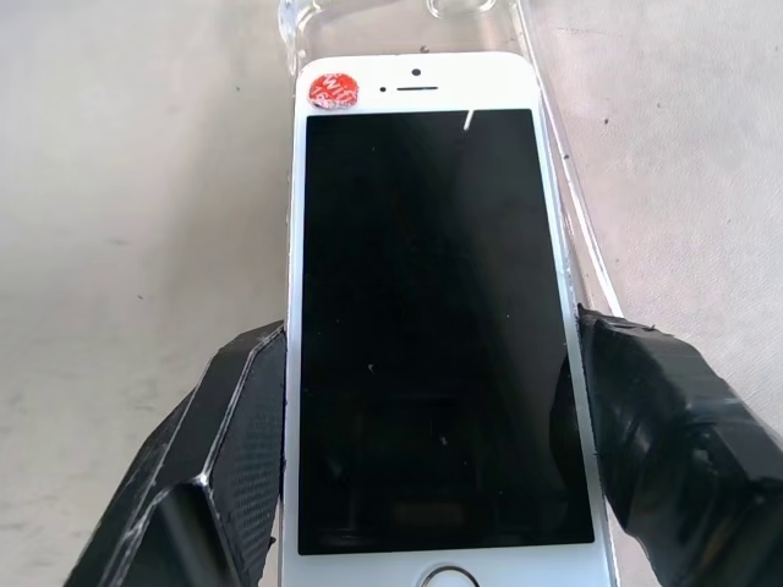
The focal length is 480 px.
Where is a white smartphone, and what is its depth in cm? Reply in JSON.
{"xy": [442, 467], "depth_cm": 8.4}
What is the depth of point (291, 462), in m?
0.085
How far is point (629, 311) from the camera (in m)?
0.112
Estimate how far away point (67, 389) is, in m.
0.109
